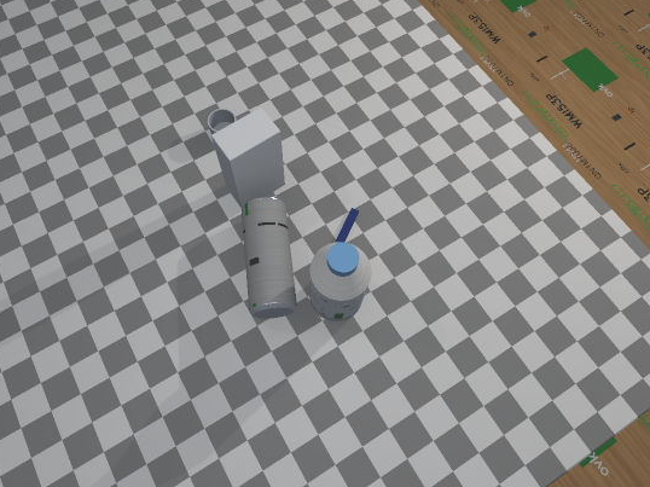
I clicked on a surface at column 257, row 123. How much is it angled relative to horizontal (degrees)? 0 deg.
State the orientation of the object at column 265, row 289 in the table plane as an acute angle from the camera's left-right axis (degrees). 82 deg.
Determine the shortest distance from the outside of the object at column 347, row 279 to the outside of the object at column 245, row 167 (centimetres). 12 cm.
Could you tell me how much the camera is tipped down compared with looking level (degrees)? 69 deg.
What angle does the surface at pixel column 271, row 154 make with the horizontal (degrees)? 90 deg.
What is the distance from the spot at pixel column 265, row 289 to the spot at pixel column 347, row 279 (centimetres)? 10 cm.
